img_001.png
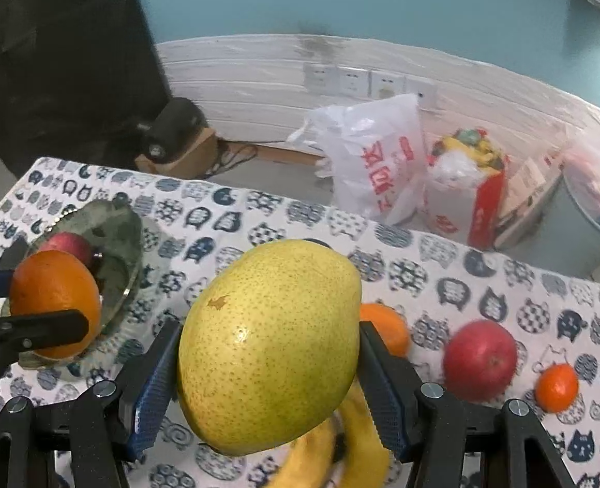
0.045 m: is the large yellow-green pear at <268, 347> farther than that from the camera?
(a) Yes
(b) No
(a)
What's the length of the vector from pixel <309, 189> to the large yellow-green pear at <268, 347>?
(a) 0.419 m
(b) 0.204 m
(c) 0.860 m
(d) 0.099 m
(c)
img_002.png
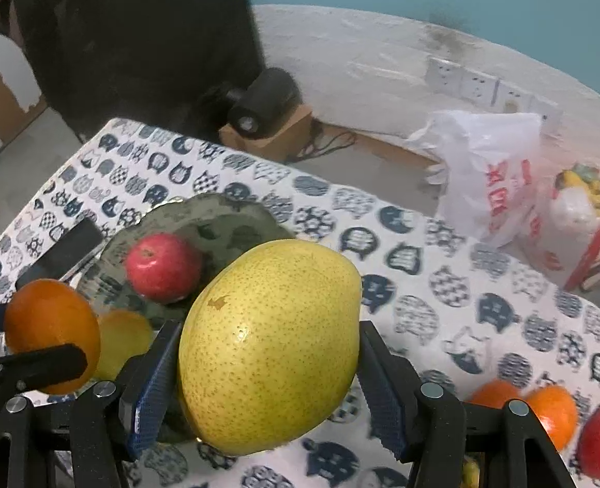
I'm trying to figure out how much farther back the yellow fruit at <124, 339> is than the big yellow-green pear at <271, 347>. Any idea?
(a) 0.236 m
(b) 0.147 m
(b)
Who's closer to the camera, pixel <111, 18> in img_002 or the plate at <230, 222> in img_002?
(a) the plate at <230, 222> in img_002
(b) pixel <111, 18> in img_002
(a)
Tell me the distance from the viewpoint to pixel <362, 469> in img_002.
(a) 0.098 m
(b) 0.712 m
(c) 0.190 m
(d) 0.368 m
(c)
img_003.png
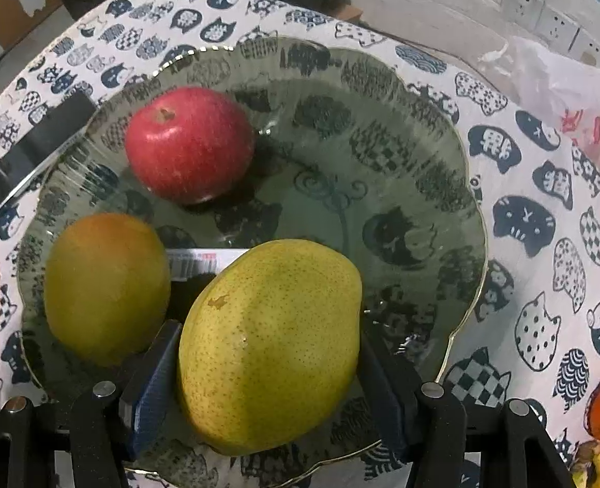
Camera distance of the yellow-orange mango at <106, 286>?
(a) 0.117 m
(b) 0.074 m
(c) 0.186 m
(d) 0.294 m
(a)
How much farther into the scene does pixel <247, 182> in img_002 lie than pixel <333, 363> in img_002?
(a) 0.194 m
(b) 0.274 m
(b)
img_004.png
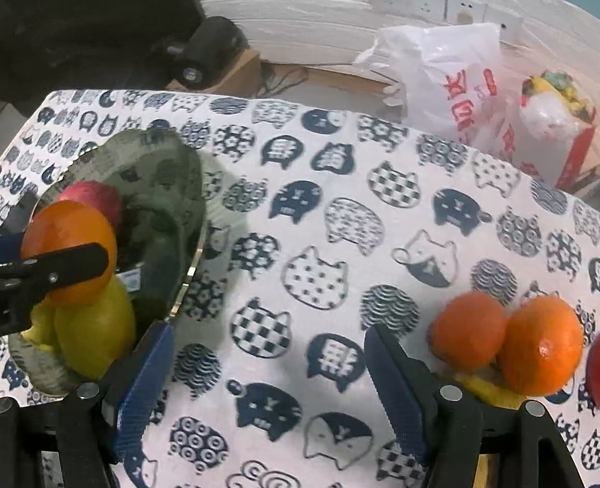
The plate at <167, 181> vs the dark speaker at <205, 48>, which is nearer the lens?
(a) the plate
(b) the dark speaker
(a)
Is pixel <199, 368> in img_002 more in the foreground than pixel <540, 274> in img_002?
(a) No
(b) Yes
(b)
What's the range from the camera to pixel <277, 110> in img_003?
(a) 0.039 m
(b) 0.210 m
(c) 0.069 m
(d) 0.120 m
(b)
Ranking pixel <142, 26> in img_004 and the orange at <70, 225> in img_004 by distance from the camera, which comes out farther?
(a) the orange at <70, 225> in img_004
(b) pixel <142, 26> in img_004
(b)
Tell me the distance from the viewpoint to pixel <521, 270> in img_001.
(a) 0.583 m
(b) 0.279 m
(b)
